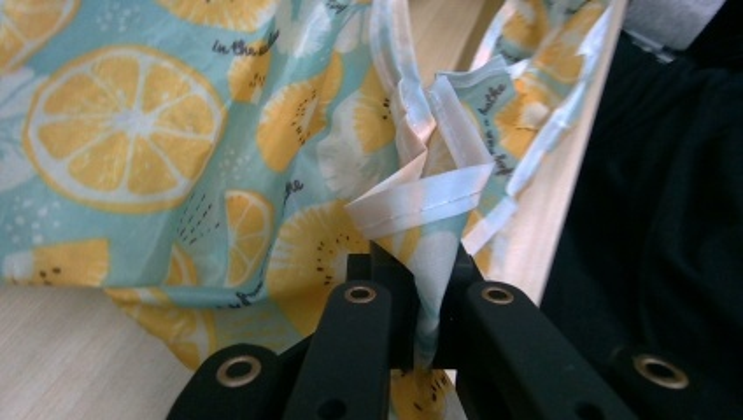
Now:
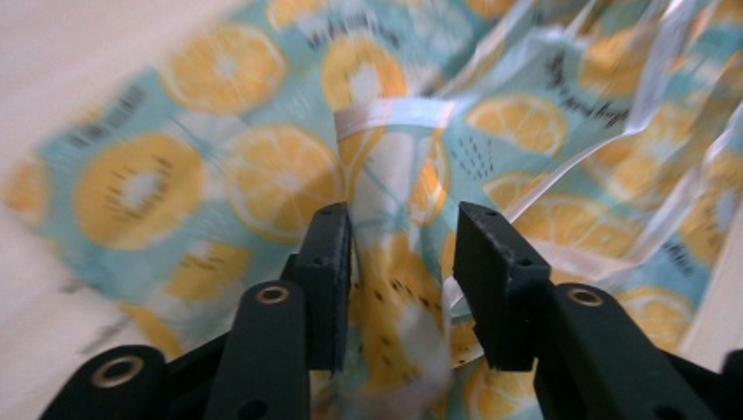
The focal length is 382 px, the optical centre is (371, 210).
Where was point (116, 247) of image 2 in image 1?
out of view
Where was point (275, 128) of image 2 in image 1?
out of view
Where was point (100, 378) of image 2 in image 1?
on the gripper
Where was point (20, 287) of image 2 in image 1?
out of view
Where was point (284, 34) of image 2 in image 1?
out of view
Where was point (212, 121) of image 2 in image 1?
out of view
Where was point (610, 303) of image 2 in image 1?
on the gripper
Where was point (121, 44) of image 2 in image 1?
out of view
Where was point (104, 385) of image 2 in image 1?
on the gripper
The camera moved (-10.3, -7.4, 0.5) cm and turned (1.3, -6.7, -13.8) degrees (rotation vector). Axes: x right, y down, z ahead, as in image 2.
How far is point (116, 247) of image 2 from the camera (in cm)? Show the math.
Same point in image 1: out of view, so can't triangulate
Depth by eye ≈ 14.4 cm
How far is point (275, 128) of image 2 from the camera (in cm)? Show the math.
Same point in image 1: out of view, so can't triangulate
Depth by eye ≈ 16.7 cm
